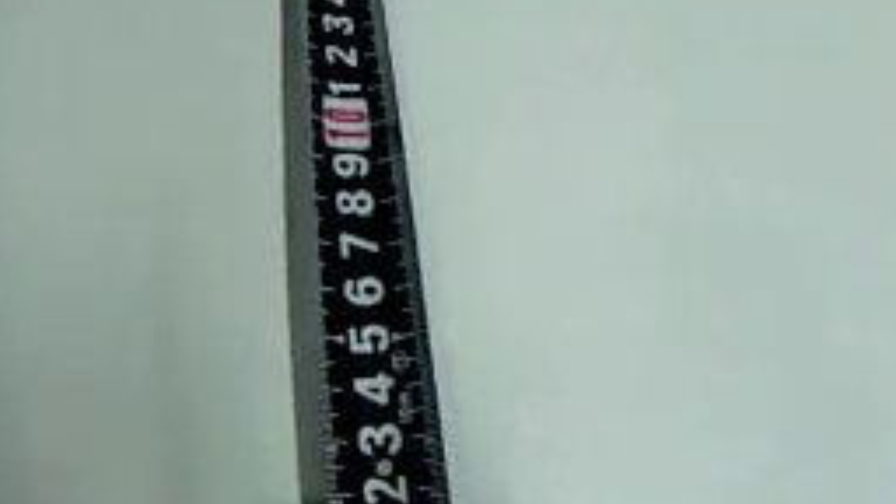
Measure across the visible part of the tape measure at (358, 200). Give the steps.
Actual size ≈ 2.5 cm
Endpoints: (293, 210), (408, 194)
Size in the image = sqrt((408 - 293)^2 + (210 - 194)^2) = 116 px
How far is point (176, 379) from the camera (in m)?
0.15
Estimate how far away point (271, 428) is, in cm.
14.7
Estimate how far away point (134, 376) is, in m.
0.15
